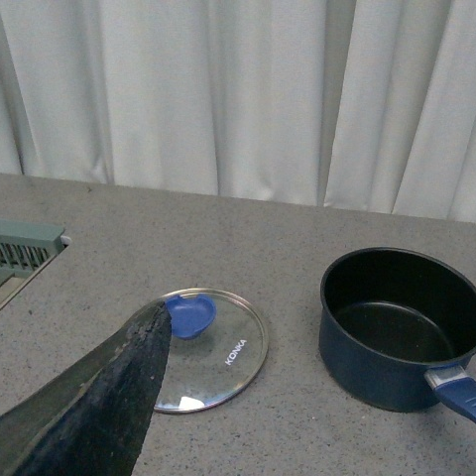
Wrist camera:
Which side would I find the pot near (406,322) on relative to my fingers, left or right?
right
How deep is the pot near (406,322) relative to the fingertips, in the gripper's pointing direction? No need to be exact. Don't use digits.
twenty-nine centimetres
Point the gripper at the pot near (406,322): going by the camera picture, up or down?
down
